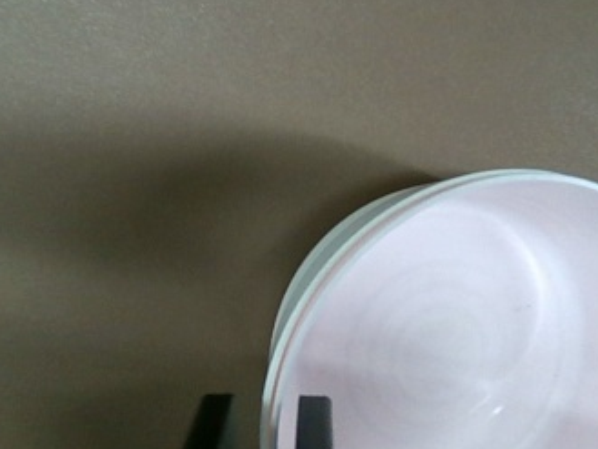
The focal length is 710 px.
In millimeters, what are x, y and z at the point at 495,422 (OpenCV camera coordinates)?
(60, 60, 219)

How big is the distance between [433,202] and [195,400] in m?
0.09

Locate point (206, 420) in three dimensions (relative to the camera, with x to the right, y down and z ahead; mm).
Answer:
(-19, 41, 151)

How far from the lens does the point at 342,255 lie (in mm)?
165

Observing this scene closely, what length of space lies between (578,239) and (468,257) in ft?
0.10

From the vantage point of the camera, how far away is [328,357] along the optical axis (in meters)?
0.20

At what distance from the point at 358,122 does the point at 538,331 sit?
0.277 feet

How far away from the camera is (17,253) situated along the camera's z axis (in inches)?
7.17

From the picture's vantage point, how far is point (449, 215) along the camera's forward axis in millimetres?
199

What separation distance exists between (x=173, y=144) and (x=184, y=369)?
63 millimetres

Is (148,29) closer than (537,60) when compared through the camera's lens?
Yes

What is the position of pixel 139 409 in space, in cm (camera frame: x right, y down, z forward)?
(-4.4, 5.1, 20.0)

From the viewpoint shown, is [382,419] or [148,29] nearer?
[148,29]

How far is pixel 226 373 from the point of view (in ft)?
0.67

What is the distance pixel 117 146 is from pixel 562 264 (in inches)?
5.06

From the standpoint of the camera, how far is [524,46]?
7.90 inches

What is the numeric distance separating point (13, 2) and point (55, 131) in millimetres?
33

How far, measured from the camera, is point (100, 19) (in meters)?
0.17

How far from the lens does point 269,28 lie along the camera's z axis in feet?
0.60

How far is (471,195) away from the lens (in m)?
0.19

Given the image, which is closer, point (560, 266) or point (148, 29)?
point (148, 29)
